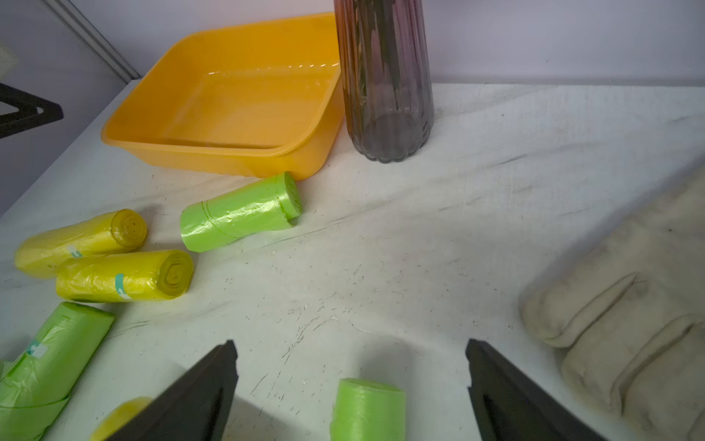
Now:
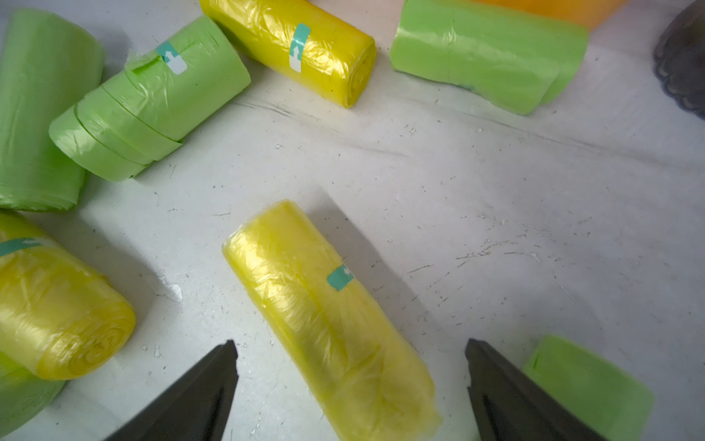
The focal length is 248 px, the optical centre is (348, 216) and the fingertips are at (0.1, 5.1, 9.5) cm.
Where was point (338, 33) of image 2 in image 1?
[141, 264]
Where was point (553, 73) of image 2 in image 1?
[276, 205]
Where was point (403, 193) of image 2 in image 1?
[234, 330]
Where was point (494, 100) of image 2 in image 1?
[273, 229]
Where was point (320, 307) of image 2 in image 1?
out of view
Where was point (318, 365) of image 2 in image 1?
out of view
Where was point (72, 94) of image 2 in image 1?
out of view
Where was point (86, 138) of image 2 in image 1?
out of view
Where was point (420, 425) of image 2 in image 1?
out of view
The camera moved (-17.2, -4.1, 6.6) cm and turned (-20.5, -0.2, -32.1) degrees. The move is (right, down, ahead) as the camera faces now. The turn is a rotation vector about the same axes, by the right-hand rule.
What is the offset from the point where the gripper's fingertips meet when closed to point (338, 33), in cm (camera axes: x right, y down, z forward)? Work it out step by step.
Same point in image 1: (141, 264)
Lens distortion: small
With the camera's turn undone = (141, 264) rotated by (20.5, 0.2, 32.1) degrees = (158, 52)
Disparity in x = 158 - 338 = -180 px
Pixels from centre = 158 - 348 = -190 px
Depth = (focal length · move right - pixels from centre · move ahead) / disparity = (248 · (-17.2) - (-190) · 6.6) / (-180) = (-4265.6 - (-1254)) / (-180) = -3011.6 / (-180) = 16.7 cm
Right of the camera ≈ -0.6 cm
Down from the camera ≈ -11.4 cm
Offset = (right, down, depth) - fingertips = (-0.6, -11.4, 16.7) - (0.1, 5.1, 9.5) = (-0.7, -16.5, 7.2) cm
Is that point where the fingertips would close? no
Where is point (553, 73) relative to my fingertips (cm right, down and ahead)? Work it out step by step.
Same point in image 1: (276, 205)
Lens distortion: small
With the camera's turn undone = (276, 205) rotated by (20.5, 0.2, 32.1) degrees = (314, 73)
Disparity in x = 314 - 553 = -239 px
Pixels from centre = 314 - 348 = -34 px
Depth = (focal length · move right - pixels from centre · move ahead) / disparity = (248 · (-17.2) - (-34) · 6.6) / (-239) = (-4265.6 - (-224.4)) / (-239) = -4041.2 / (-239) = 16.9 cm
Right of the camera ≈ 14.1 cm
Down from the camera ≈ -9.1 cm
Offset = (right, down, depth) - fingertips = (14.1, -9.1, 16.9) - (0.1, 5.1, 9.5) = (14.0, -14.2, 7.4) cm
Is that point where the fingertips would close? no
